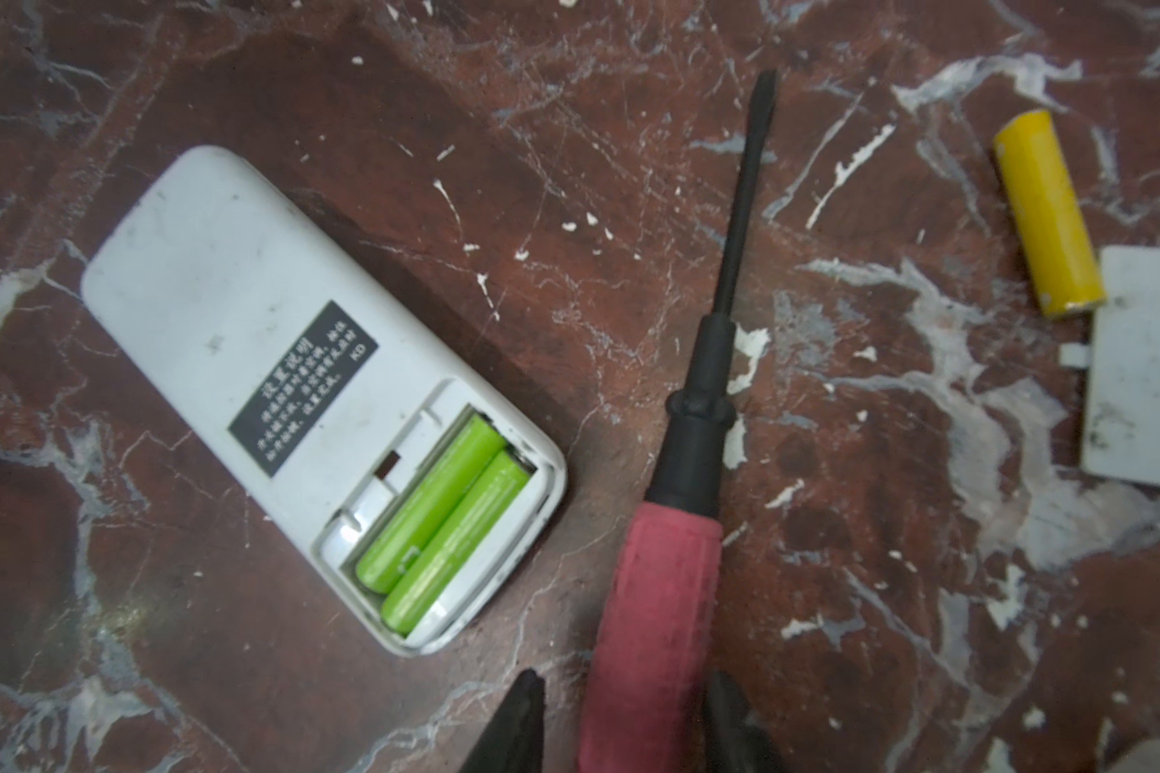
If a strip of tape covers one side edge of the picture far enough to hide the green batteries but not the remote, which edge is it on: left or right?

right

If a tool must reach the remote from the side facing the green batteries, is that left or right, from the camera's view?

right

